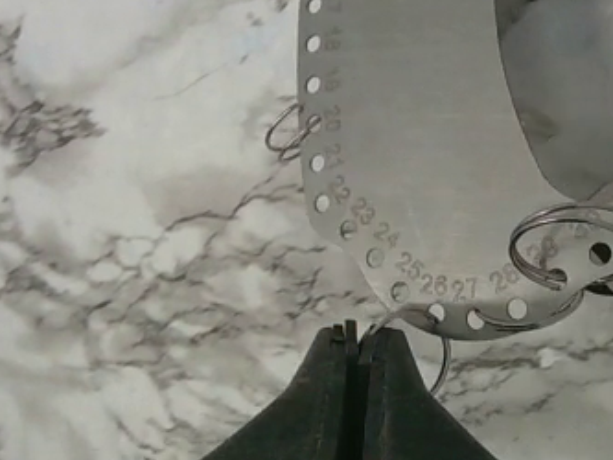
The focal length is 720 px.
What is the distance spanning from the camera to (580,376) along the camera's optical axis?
0.194m

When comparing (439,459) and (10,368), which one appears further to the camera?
(10,368)

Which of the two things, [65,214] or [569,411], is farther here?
[65,214]

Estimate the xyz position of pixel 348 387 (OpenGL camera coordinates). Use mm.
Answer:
(6, -23, -106)

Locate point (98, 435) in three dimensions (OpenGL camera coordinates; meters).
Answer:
(-0.097, -0.097, -0.353)

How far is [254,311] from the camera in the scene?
10.50 inches

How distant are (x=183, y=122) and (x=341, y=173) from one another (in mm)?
104

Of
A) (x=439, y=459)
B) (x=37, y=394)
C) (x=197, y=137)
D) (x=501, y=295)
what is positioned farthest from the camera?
(x=37, y=394)

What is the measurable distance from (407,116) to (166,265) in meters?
0.149

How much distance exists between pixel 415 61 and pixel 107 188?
6.63 inches

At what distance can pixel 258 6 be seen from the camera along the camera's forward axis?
23.0 cm

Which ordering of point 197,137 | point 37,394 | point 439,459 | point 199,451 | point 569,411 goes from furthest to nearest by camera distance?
point 37,394
point 199,451
point 197,137
point 569,411
point 439,459

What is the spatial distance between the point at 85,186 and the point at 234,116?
0.297 feet

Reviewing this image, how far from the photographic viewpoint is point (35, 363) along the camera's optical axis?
37.0 cm

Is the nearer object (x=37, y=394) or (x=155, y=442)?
(x=155, y=442)

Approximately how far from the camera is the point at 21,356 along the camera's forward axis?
1.233ft

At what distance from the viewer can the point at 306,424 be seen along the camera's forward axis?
0.092 meters

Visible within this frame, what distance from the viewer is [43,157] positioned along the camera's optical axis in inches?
12.56

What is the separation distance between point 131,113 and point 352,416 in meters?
0.208

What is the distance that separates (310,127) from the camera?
7.18 inches

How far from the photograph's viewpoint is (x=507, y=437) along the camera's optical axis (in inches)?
8.42

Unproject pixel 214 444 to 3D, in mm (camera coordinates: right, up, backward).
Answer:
(-37, -89, -302)

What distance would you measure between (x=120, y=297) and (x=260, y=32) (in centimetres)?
13.7
